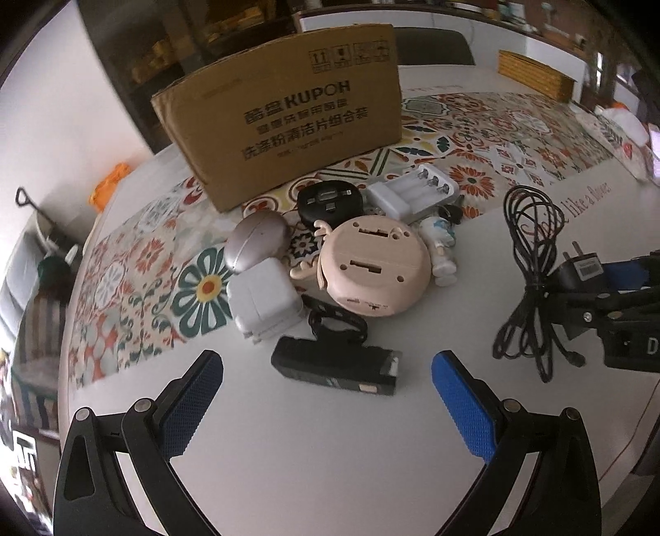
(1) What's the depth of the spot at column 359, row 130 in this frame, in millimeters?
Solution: Looks like 231 mm.
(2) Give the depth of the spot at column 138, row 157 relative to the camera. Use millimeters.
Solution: The spot at column 138, row 157 sits about 1093 mm away.
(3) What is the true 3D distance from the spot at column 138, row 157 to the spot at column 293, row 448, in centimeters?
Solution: It's about 171.9 cm.
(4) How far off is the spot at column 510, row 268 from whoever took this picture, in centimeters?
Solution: Approximately 15.8 cm.
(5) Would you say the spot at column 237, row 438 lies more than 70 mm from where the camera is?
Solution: yes
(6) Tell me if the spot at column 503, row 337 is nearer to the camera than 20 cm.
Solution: yes
